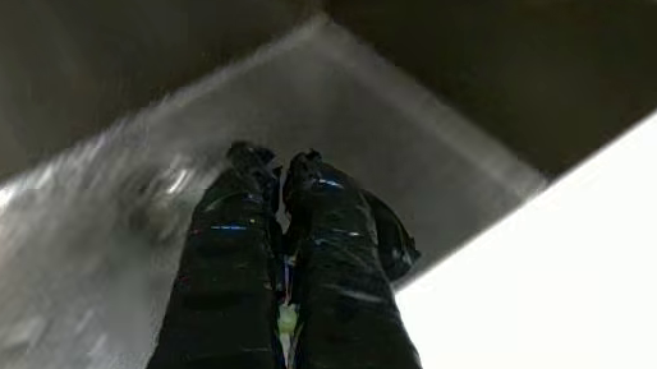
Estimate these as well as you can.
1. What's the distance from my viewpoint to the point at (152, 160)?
approx. 73.6 cm
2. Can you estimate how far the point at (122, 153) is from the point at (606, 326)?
approx. 48.1 cm
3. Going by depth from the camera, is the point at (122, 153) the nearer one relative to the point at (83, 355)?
no
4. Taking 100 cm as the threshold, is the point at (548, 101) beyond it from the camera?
no
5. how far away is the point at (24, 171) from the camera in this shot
approx. 71.0 cm
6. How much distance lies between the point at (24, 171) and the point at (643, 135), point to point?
approx. 49.4 cm
